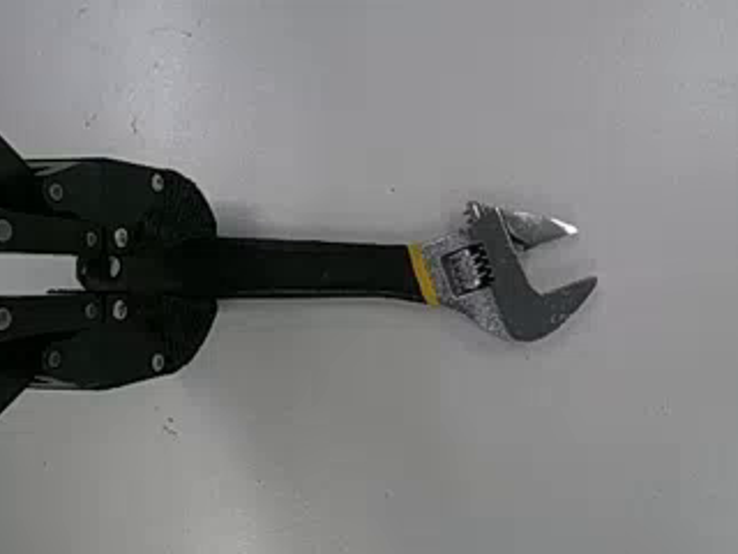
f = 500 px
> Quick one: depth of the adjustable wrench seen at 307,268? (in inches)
6.6 inches
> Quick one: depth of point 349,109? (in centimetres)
18.1 centimetres
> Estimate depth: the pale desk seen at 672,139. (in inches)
6.9 inches
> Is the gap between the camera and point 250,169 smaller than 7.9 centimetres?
no
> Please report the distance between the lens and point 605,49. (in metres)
0.176 metres
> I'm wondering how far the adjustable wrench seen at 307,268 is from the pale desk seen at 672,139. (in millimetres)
136 millimetres
